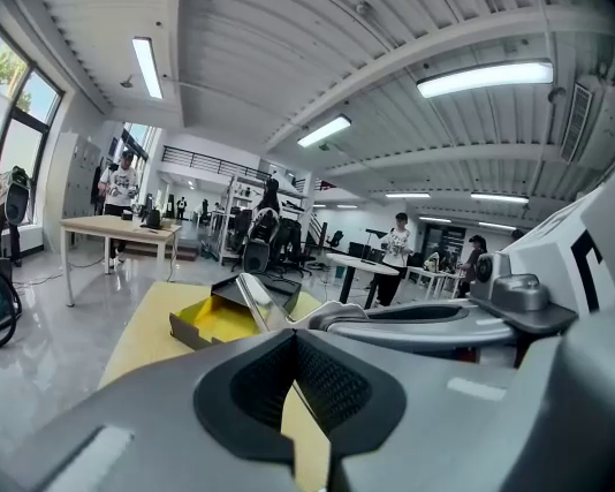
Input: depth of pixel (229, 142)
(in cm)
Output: 1069.0 cm
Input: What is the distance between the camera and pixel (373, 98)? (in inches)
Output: 245.9 in
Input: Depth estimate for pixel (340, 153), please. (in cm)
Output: 1206.3 cm
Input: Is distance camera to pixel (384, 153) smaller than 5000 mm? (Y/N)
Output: N
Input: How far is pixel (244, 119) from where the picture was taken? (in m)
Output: 8.880 m
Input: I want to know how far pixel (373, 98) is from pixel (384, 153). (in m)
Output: 5.083 m
